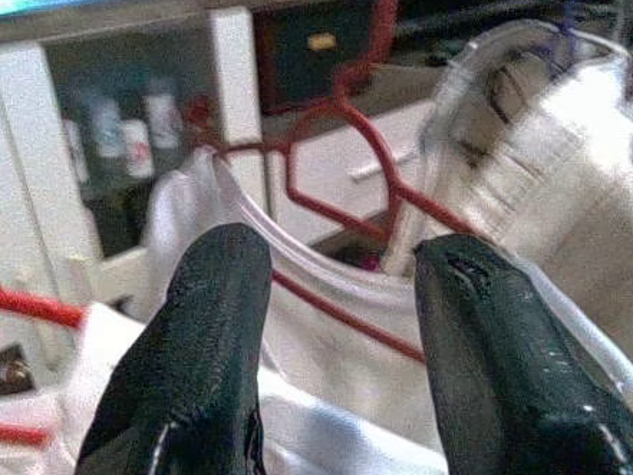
Question: Which would the camera see as farther away: pixel (195, 98) or pixel (48, 101)?
Answer: pixel (195, 98)

Question: What's the range from the camera to pixel (213, 279) (cm)?
Answer: 7.8 centimeters

Question: Can you tell me whether pixel (570, 372) or pixel (83, 220) is closer to the camera?
Answer: pixel (570, 372)

Question: please estimate depth for pixel (523, 370)
Give it in cm.
Answer: 6.6 centimeters

Question: Now find how far pixel (570, 372) is from pixel (48, 101). Give it in cm.
Answer: 75.1 centimeters

